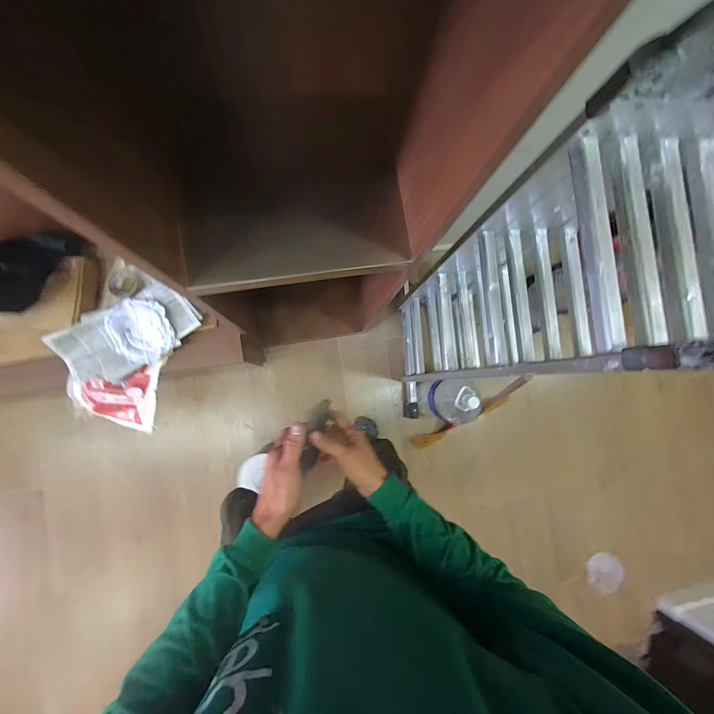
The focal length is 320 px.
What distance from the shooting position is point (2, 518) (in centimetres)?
121.6

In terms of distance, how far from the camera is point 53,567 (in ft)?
4.132

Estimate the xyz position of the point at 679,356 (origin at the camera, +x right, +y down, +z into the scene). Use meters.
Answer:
(0.336, 0.000, 0.330)

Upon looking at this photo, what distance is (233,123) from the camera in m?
0.539

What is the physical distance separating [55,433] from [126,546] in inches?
20.75

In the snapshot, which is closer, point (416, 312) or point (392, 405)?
point (416, 312)

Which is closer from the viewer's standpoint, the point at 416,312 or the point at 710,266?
the point at 710,266

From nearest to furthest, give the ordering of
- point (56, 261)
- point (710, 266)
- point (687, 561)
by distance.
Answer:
point (710, 266) → point (56, 261) → point (687, 561)

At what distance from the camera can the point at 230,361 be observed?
132.9cm

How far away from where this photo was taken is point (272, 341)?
4.363 ft

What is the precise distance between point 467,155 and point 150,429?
1.164 metres

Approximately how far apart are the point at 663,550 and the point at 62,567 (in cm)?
259.6

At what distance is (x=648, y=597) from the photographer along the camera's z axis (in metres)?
1.459

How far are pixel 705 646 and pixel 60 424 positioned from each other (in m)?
2.914

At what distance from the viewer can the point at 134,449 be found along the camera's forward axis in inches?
49.98

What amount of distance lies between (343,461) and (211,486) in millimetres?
1115

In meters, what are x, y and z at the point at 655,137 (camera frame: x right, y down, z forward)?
(0.431, -0.317, 0.457)

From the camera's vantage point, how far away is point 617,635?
1.430m

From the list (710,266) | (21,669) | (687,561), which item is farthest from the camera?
(687,561)

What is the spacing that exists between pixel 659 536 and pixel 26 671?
8.960 feet

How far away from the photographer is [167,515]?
1.270 metres

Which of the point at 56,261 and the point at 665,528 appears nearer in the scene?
the point at 56,261

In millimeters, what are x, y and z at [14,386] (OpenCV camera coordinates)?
(-1178, 100, 1088)
